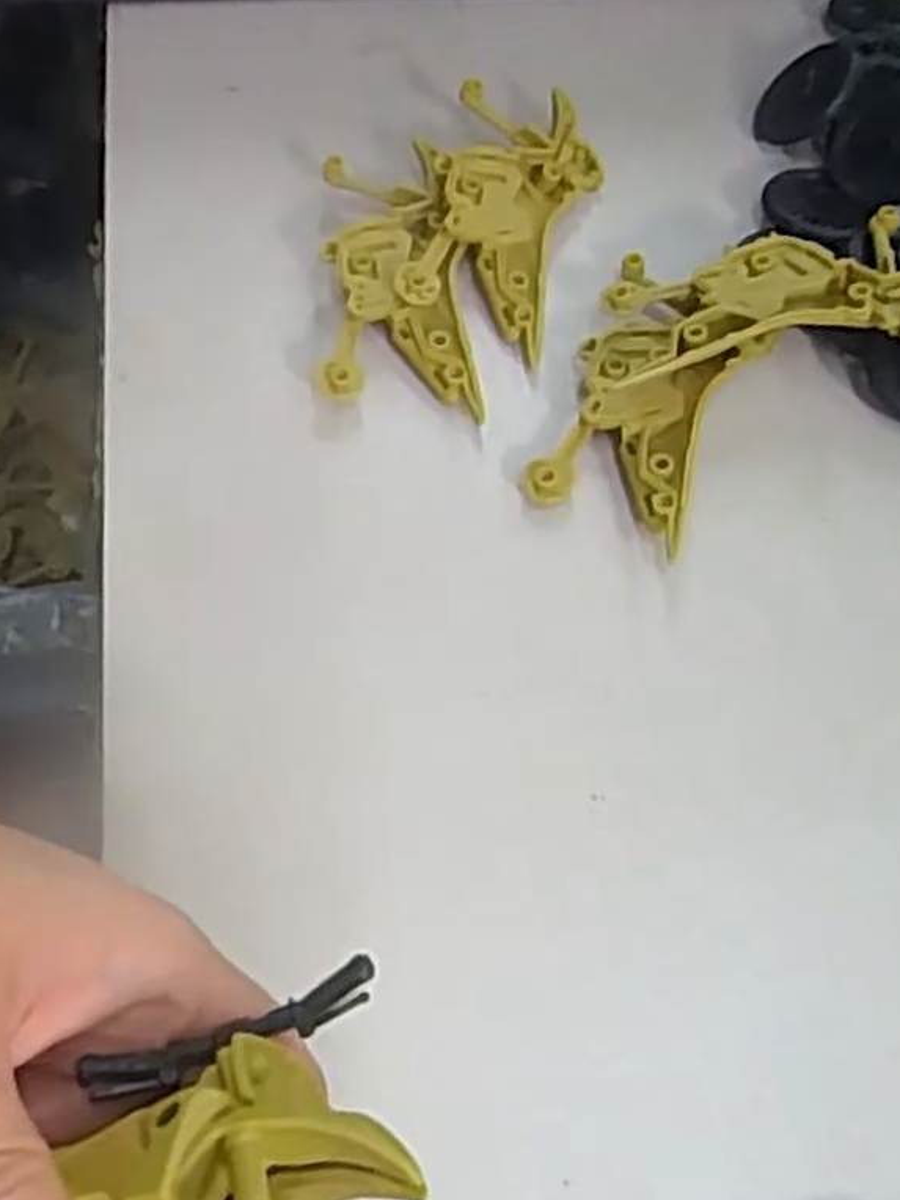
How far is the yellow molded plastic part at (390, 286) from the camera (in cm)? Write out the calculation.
Edge pixels: (416, 144), (452, 406)
True size ≈ 8.0 cm
Apparent size = sqrt((452 - 416)^2 + (406 - 144)^2) = 264 px
Focal length ≈ 1210 px
Distance = focal length * true size / apparent size = 1210 * 8.0 / 264 = 36.7 cm
